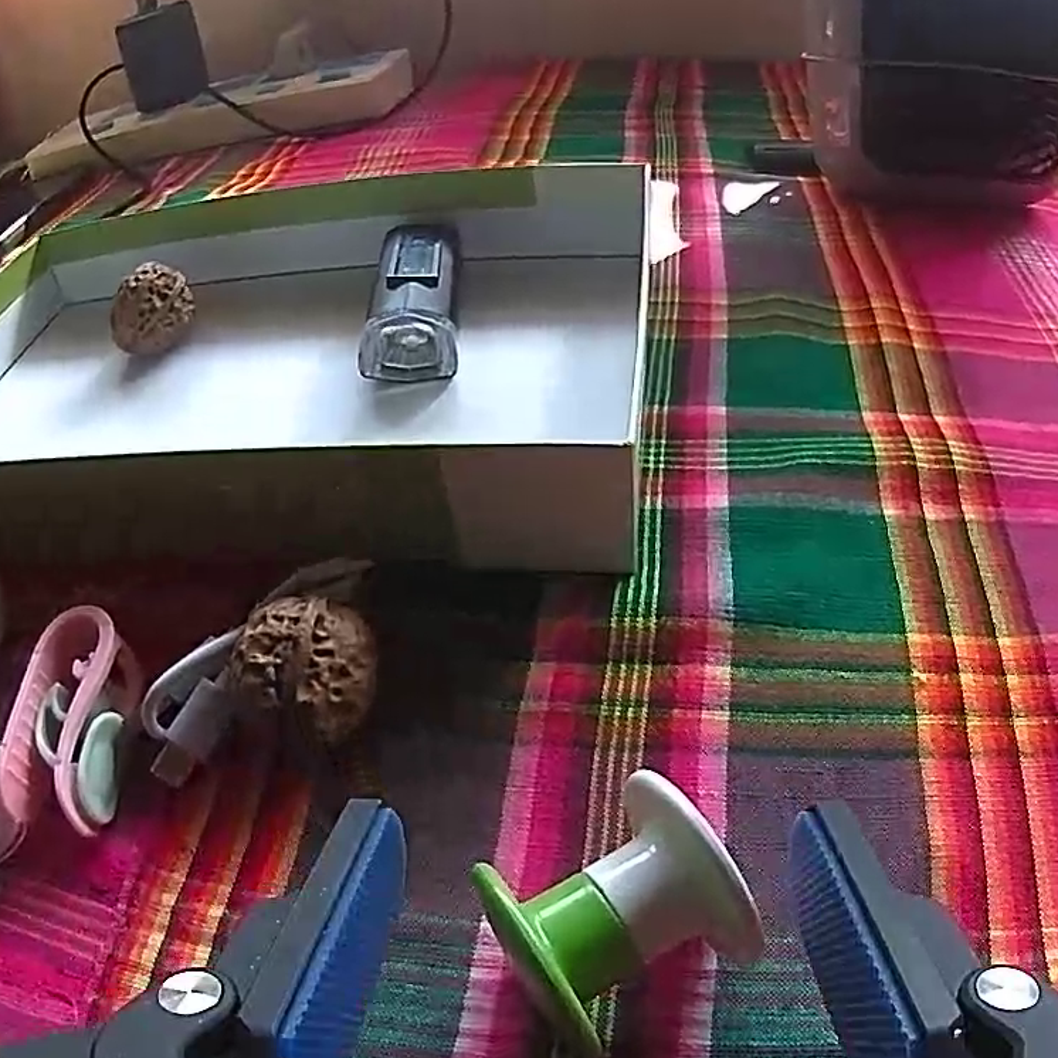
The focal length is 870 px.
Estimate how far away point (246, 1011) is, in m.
0.073
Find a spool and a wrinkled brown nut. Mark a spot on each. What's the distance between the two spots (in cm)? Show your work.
Spool: pixel (597, 926), depth: about 11.5 cm
Wrinkled brown nut: pixel (156, 299), depth: about 24.7 cm
Gap in the image plane: about 20.2 cm
Depth gap = 24.7 - 11.5 = 13.2 cm
Total distance = sqrt(gap in the image plane^2 + depth gap^2) = sqrt(20.2^2 + 13.2^2) = 24.1 cm
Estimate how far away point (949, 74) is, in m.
0.263
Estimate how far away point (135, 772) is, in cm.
15.9
